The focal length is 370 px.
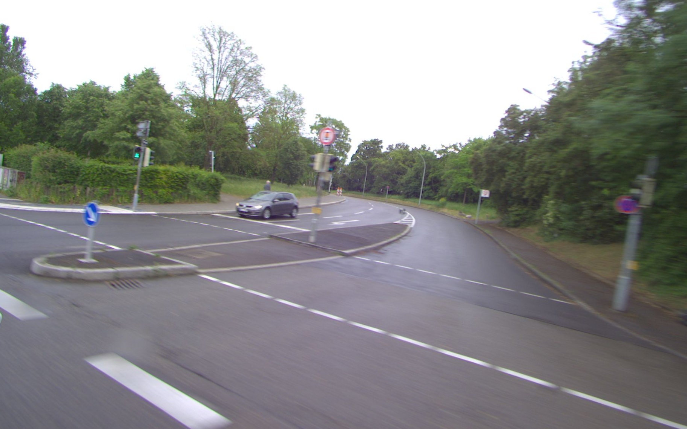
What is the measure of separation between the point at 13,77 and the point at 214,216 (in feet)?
66.0

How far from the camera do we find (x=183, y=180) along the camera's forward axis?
21660mm

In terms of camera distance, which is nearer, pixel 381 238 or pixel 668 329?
pixel 668 329

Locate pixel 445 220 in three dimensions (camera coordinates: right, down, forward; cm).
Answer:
(957, 54, 3466)

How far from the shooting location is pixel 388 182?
248 ft

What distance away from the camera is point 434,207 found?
5330 centimetres

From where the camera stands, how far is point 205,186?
23.5m

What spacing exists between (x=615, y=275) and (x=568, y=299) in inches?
181

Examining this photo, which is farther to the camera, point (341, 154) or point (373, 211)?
point (341, 154)

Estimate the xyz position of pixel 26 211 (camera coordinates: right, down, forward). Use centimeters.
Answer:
(-1240, -11, 1482)

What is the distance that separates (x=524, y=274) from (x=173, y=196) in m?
18.2

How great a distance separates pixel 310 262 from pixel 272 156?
34.1 meters

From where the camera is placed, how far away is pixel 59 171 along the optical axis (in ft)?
61.3

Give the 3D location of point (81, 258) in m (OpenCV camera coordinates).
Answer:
(-4.83, 0.79, 6.95)

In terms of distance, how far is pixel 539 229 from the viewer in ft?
80.8

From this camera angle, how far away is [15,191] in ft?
66.8

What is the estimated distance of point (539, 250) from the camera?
62.6ft

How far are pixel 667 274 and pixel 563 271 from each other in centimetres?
323

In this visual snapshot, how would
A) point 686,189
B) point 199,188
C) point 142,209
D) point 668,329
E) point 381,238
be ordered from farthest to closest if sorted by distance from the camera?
1. point 199,188
2. point 142,209
3. point 381,238
4. point 686,189
5. point 668,329

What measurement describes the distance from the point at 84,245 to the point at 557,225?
23519 mm

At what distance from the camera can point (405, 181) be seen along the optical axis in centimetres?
6685

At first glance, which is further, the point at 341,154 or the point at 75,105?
the point at 341,154

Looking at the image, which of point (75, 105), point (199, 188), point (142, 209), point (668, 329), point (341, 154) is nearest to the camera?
point (668, 329)
